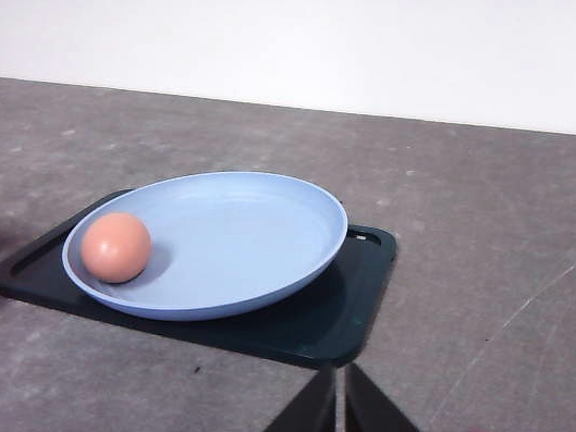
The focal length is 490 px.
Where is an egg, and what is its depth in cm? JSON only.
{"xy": [117, 244], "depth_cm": 32.4}
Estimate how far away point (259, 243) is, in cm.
38.9
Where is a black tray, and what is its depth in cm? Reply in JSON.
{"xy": [313, 329], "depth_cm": 31.3}
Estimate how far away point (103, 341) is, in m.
0.30
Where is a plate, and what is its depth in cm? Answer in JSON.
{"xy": [243, 238], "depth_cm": 39.4}
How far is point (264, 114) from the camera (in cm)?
71.2
